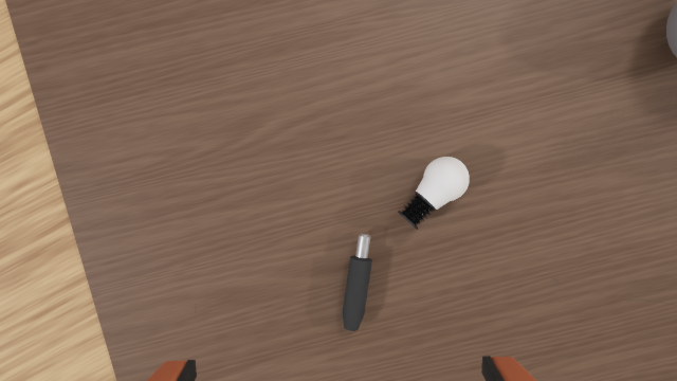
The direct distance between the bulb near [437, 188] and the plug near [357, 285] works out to 2 inches.
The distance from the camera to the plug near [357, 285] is 8 inches.
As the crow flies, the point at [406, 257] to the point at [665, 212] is 5 inches.
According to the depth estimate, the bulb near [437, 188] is 8 inches from the camera.
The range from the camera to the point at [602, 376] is 8 inches.
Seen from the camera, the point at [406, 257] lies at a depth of 8 inches.
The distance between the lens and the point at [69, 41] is 8 inches.
